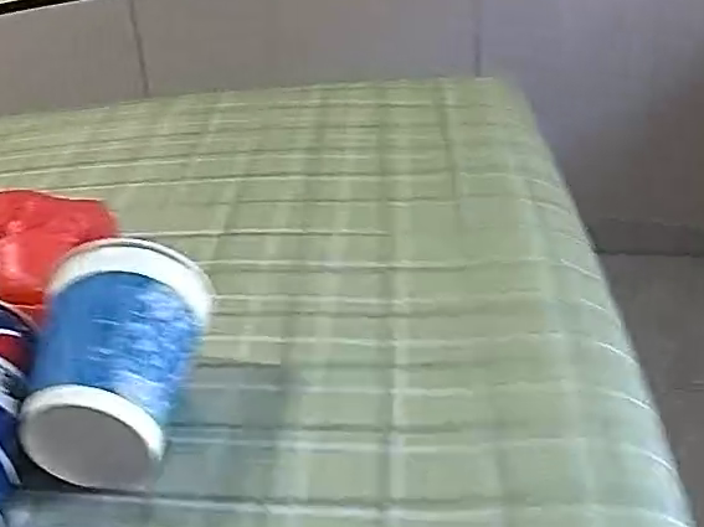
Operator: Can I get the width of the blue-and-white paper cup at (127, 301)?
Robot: 0.06 meters.
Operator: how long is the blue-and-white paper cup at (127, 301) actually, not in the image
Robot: 0.10 meters.
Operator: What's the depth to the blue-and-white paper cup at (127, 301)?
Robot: 0.29 meters.
